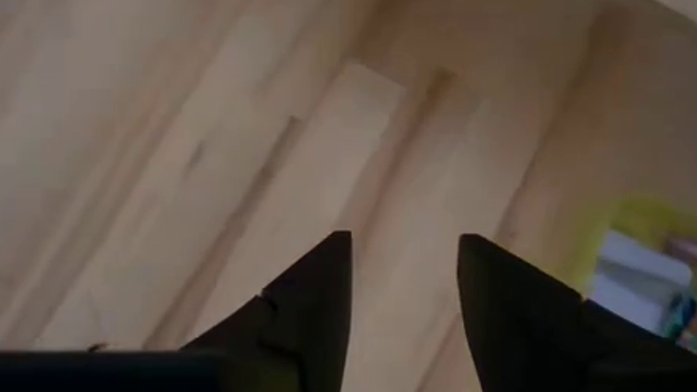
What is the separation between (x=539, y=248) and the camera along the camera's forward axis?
32.0 centimetres

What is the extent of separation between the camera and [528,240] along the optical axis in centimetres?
32.0

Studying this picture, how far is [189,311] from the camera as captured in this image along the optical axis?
0.301 metres

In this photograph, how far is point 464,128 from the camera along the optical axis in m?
0.320

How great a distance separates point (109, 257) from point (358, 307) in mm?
149

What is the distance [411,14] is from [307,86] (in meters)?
0.083

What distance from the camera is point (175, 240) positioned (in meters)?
0.303

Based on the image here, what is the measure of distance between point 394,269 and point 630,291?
15.4 cm

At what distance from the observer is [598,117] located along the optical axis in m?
0.328

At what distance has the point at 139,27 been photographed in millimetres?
307

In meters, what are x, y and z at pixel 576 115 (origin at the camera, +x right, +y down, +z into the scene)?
(0.152, -0.053, 0.327)

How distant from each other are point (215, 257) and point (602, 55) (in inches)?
11.24

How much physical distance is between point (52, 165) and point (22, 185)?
0.77 inches

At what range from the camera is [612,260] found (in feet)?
1.051

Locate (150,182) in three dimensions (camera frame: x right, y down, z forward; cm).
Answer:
(-11.8, -0.8, 30.4)

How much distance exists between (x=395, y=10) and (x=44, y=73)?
21.8 centimetres

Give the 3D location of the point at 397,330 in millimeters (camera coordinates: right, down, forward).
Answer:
(30, 82, 311)

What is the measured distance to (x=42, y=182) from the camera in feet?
0.980
